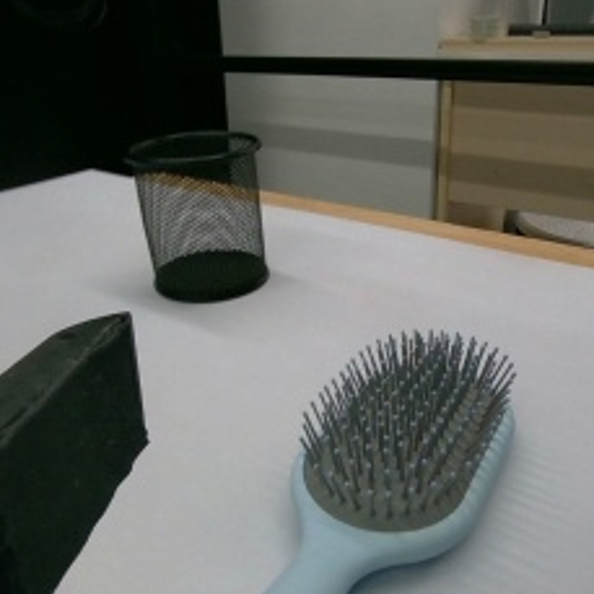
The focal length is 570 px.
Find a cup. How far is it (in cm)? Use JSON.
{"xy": [190, 164], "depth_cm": 34.0}
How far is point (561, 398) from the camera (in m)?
0.279
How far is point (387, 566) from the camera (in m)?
0.189
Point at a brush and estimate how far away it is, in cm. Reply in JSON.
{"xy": [392, 501], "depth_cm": 19.3}
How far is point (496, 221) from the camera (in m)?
2.047
